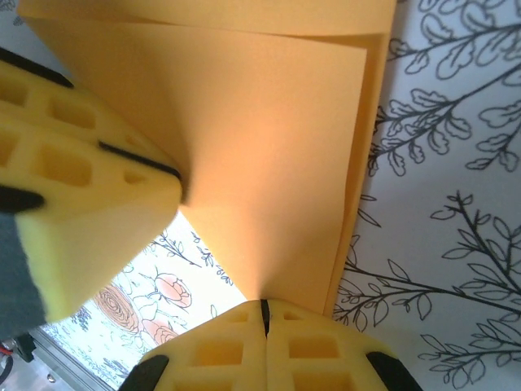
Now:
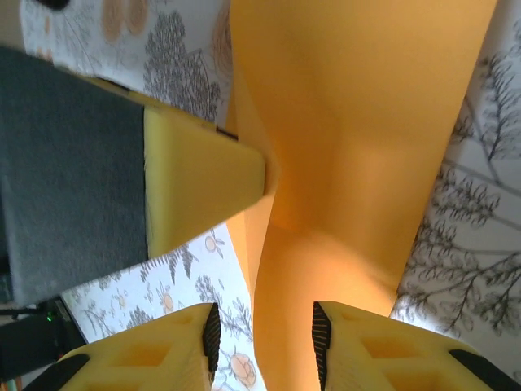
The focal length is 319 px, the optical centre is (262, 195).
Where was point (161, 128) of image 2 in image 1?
moved
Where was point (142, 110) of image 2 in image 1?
moved
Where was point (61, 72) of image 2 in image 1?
moved
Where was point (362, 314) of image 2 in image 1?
on the gripper
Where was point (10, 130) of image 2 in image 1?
out of view
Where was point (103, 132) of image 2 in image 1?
out of view
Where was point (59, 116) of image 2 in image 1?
out of view
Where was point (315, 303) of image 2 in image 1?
on the gripper
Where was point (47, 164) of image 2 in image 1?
out of view
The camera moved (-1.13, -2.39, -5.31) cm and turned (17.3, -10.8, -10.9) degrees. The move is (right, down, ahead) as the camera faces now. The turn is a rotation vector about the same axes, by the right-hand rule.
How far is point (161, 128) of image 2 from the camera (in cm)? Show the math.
Match in image 1: it moved, so can't triangulate
Depth by eye ≈ 7.0 cm
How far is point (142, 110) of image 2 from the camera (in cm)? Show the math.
Match in image 1: it moved, so can't triangulate
Depth by eye ≈ 6.9 cm
